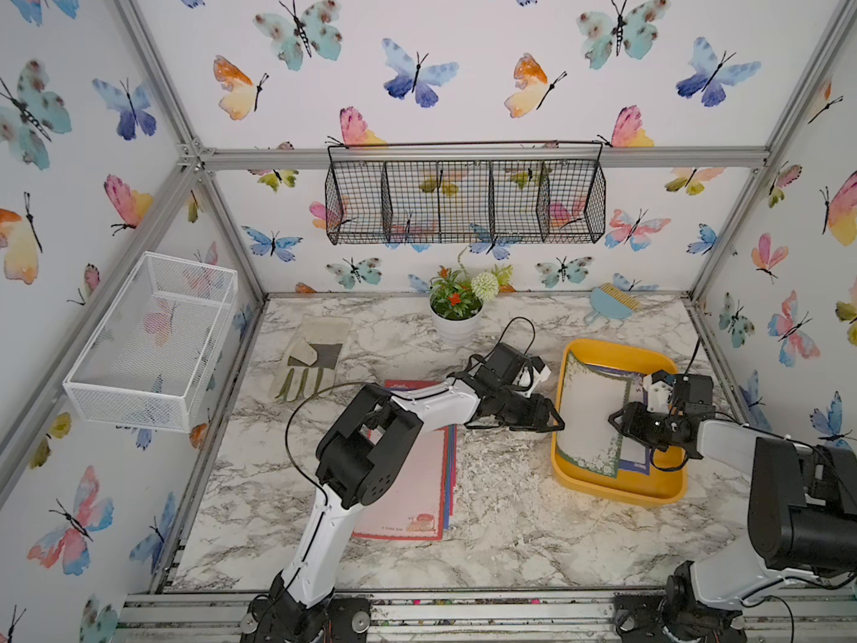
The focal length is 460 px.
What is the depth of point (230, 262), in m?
1.127
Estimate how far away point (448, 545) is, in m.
0.838
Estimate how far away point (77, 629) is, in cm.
68.2
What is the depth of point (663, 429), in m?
0.828
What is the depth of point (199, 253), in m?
1.017
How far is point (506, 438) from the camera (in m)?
0.969
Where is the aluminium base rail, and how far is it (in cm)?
(191, 621), 76.4 cm
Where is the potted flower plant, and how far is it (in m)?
(457, 298), 1.017 m
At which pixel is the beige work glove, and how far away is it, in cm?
(306, 369), 107.3 cm
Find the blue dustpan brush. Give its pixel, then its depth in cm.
(608, 303), 121.8 cm
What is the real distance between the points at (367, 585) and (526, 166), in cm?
85.2
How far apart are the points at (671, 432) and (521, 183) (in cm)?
57.9
